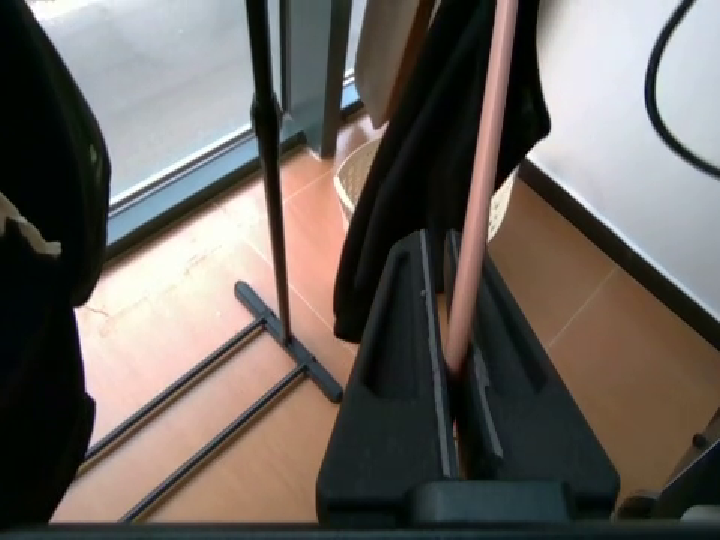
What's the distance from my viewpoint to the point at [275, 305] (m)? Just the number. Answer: 1.324
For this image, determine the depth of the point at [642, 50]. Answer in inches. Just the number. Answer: 42.8
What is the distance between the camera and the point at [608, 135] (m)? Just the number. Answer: 1.278
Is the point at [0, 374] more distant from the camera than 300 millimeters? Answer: yes
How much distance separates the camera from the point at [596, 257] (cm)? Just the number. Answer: 149.6
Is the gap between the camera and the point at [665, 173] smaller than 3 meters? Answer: yes
